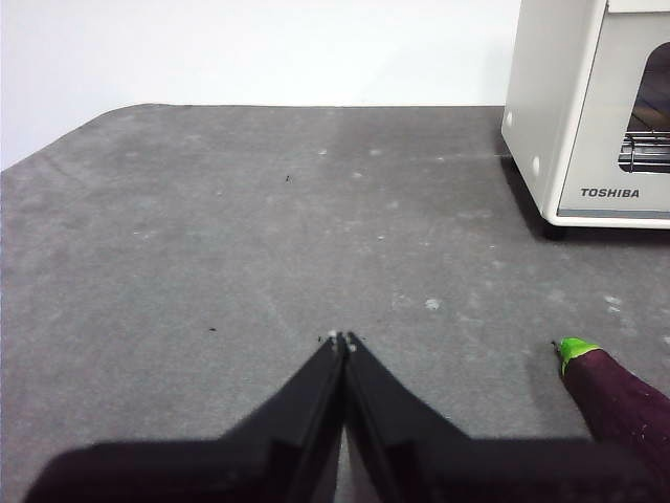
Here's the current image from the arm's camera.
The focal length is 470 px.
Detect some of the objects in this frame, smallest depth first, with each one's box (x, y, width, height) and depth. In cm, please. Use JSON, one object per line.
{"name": "purple eggplant", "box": [558, 337, 112, 164], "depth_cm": 22.8}
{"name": "white toaster oven", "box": [501, 0, 169, 228], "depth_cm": 32.8}

